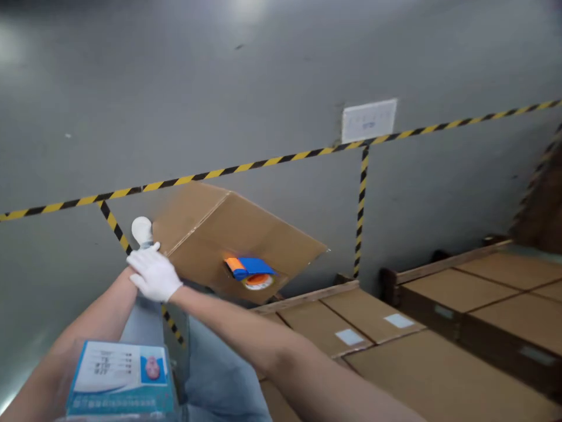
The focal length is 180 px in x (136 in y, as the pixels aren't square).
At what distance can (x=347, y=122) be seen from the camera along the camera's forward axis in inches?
48.06

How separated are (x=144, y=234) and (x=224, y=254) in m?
0.480

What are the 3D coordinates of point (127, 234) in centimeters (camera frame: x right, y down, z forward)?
(-68.8, 15.6, 69.1)

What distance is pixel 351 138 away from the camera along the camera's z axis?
1.277m

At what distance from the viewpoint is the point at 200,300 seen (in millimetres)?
373

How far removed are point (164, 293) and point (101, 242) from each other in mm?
639

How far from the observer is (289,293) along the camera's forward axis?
1799mm

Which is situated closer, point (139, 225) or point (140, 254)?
point (140, 254)

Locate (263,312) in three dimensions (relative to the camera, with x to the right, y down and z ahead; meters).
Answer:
(-0.106, 0.893, 1.335)

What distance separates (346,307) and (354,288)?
19.1cm

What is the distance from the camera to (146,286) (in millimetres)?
354

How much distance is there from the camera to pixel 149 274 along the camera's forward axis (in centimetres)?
37.0

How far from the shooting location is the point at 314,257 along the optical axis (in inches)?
29.33

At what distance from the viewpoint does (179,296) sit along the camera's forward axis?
380mm

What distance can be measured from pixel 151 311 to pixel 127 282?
0.189 metres

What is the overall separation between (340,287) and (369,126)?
1.395 meters

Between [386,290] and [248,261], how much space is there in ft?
7.224

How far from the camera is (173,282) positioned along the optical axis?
40.7cm

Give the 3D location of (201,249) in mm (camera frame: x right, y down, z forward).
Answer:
(-200, 144, 483)
